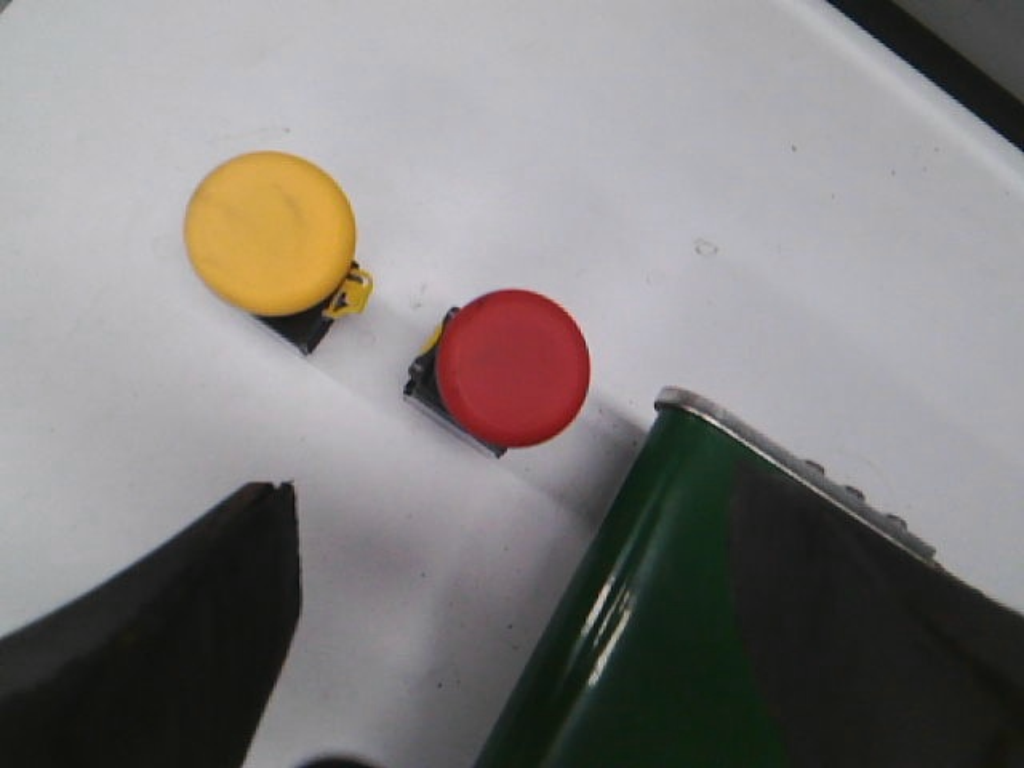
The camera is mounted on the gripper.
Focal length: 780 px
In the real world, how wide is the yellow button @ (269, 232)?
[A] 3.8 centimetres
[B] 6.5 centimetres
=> A
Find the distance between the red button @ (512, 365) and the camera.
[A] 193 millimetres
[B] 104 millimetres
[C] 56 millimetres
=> A
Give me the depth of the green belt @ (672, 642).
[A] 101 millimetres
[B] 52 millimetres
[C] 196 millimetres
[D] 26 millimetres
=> C
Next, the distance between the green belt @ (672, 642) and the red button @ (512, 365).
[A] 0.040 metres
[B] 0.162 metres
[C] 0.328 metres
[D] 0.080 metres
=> D
